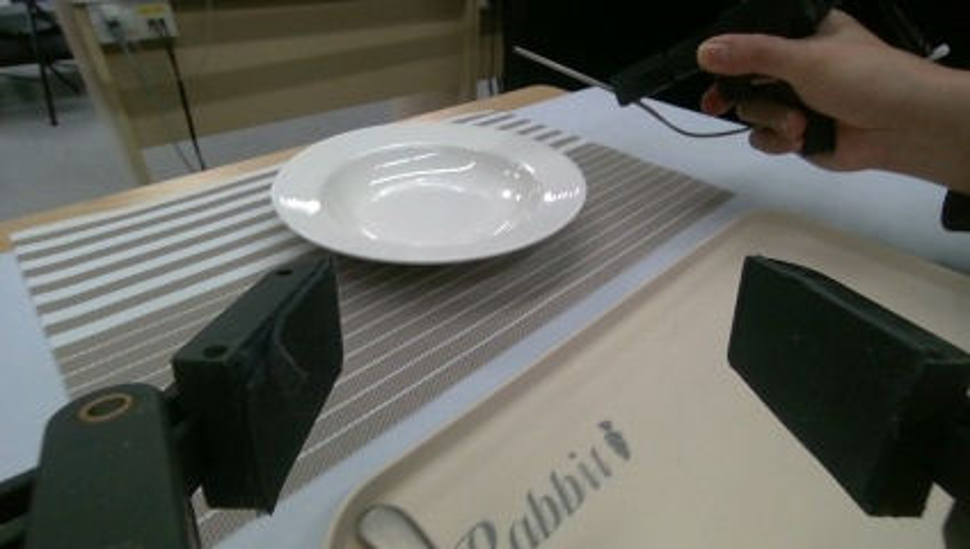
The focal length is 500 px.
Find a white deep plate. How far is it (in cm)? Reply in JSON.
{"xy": [412, 193], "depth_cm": 38.5}
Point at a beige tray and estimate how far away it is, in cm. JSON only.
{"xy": [719, 486], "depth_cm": 19.9}
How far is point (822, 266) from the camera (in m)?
0.331
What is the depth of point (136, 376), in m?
0.237
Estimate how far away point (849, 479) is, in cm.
7.5
